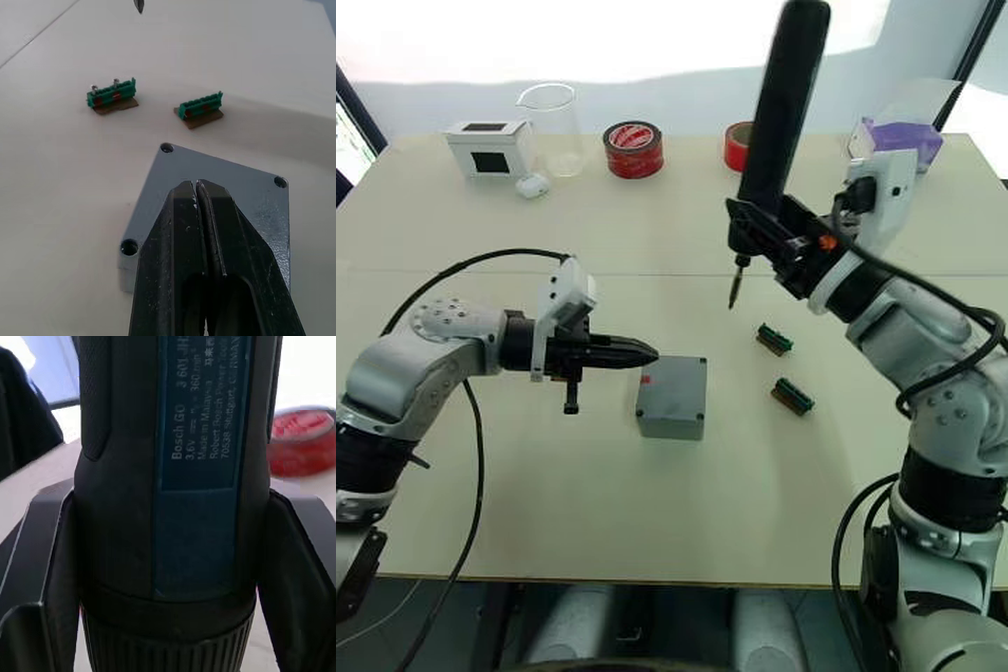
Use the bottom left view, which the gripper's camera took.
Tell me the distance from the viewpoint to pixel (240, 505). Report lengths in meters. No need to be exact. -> 0.07 m
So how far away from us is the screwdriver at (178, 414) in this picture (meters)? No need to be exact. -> 0.06 m
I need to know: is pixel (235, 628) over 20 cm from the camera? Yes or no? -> no
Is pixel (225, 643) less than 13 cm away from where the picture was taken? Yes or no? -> yes
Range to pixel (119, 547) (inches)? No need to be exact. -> 3 in
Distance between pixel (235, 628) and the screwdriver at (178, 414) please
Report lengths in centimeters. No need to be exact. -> 4 cm
